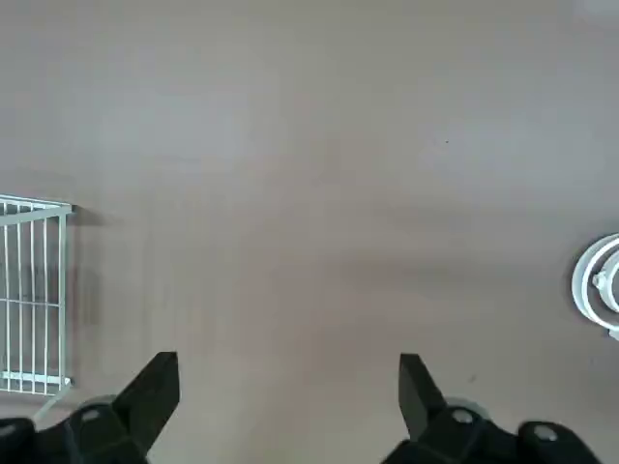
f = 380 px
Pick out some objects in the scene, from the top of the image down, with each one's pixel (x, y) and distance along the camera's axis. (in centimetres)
- white wire rack: [34, 232]; 57.4 cm
- white round plastic object: [581, 275]; 58.6 cm

